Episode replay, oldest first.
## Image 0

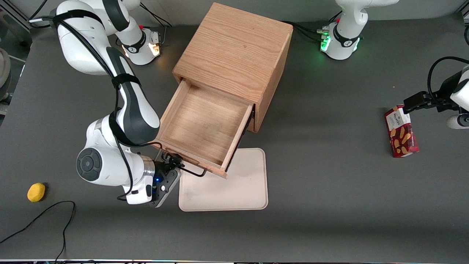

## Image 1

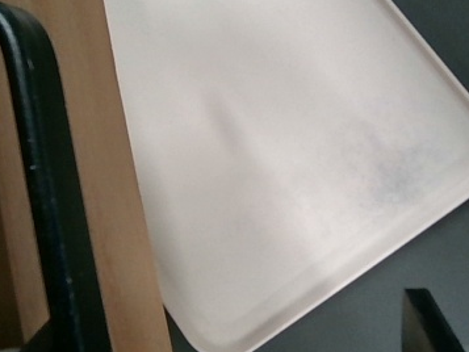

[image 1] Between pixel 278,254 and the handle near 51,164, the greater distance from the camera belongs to pixel 278,254.
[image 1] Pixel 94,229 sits 19.6 centimeters from the camera.
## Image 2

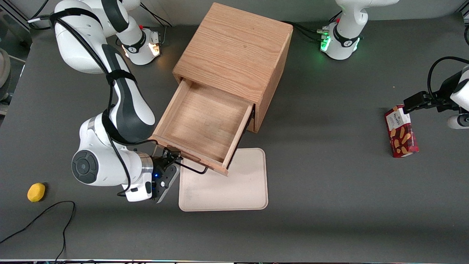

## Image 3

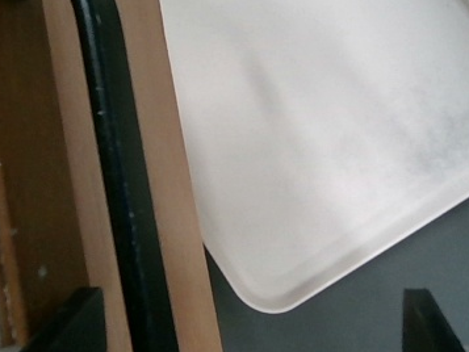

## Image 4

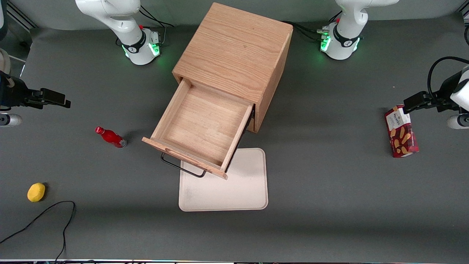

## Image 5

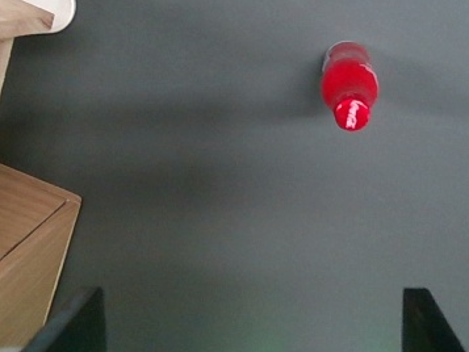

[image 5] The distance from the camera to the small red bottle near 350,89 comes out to 40.5 centimeters.
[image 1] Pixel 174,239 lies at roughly 40.2 centimeters from the camera.
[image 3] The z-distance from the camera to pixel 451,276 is 36.0 centimeters.
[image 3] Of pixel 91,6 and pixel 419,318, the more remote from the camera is pixel 91,6.
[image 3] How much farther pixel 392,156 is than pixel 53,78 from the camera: 18.4 centimeters.
